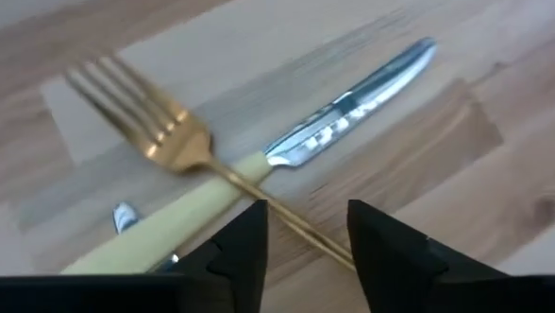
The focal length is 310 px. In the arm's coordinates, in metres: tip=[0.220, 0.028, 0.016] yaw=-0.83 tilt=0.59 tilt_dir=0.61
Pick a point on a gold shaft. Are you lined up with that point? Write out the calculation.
Gold shaft: pixel (320, 241)
Where the gripper would land: (297, 218)
Gap right in the image ≈ 0.011 m
Gap up in the image ≈ -0.010 m
Image right, in the arm's axes = (cos(yaw), sin(yaw)) = (cos(-0.83), sin(-0.83)) = (0.675, -0.738)
Image up, in the arm's axes = (-sin(yaw), cos(yaw)) = (0.738, 0.675)
Move = gap right × image right + gap up × image up = 0.011 × (0.675, -0.738) + (-0.010) × (0.738, 0.675) = (0.000, -0.015) m
New position = tip + move = (0.220, 0.028) + (0.000, -0.015) = (0.220, 0.013) m
Length of the move = √(0.000² + (-0.015)²) = 0.015 m
Lined up (within 0.02 m)? 0.015 < 0.02, so yes
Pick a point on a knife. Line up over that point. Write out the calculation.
Knife: pixel (129, 255)
Where the gripper would land: (297, 218)
Gap right in the image ≈ -0.069 m
Gap up in the image ≈ -0.016 m
Image right, in the arm's axes = (cos(yaw), sin(yaw)) = (cos(-0.83), sin(-0.83)) = (0.675, -0.738)
Image up, in the arm's axes = (-sin(yaw), cos(yaw)) = (0.738, 0.675)
Move = gap right × image right + gap up × image up = -0.069 × (0.675, -0.738) + (-0.016) × (0.738, 0.675) = (-0.058, 0.040) m
New position = tip + move = (0.220, 0.028) + (-0.058, 0.040) = (0.162, 0.068) m
Length of the move = √((-0.058)² + 0.040²) = 0.070 m
Already lined up (within 0.02 m)? 0.070 ≥ 0.02, so no
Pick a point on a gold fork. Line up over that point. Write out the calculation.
Gold fork: pixel (157, 124)
Where the gripper would land: (297, 218)
Gap right in the image ≈ -0.065 m
Gap up in the image ≈ 0.043 m
Image right, in the arm's axes = (cos(yaw), sin(yaw)) = (cos(-0.83), sin(-0.83)) = (0.675, -0.738)
Image up, in the arm's axes = (-sin(yaw), cos(yaw)) = (0.738, 0.675)
Move = gap right × image right + gap up × image up = -0.065 × (0.675, -0.738) + 0.043 × (0.738, 0.675) = (-0.012, 0.077) m
New position = tip + move = (0.220, 0.028) + (-0.012, 0.077) = (0.208, 0.105) m
Length of the move = √((-0.012)² + 0.077²) = 0.078 m
Already lined up (within 0.02 m)? 0.078 ≥ 0.02, so no
